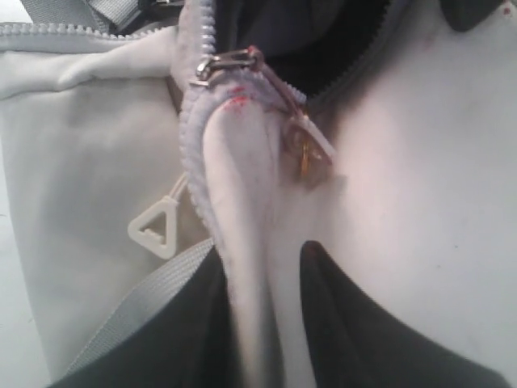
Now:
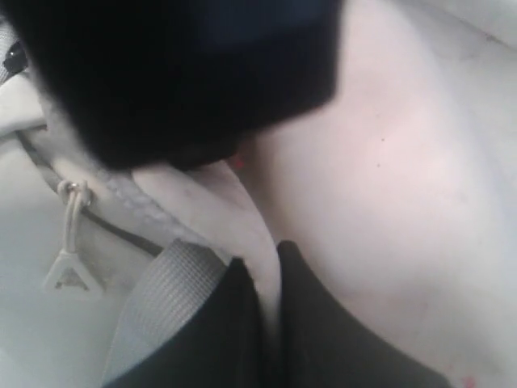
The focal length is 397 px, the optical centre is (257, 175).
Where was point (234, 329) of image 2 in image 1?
on the gripper
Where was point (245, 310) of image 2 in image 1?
on the gripper
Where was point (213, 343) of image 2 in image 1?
on the gripper
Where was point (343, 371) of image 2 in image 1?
on the gripper
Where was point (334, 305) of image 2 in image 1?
on the gripper
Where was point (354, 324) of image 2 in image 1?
on the gripper
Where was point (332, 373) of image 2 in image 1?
on the gripper
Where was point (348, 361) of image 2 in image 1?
on the gripper
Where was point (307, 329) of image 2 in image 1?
on the gripper
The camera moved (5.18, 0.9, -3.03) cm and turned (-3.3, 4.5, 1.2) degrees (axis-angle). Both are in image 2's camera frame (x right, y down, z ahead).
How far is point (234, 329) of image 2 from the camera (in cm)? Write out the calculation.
In image 1: it moves with the camera, so can't triangulate
Depth: about 7.6 cm
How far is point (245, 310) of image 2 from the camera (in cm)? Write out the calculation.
In image 1: it moves with the camera, so can't triangulate
Depth: about 8.5 cm
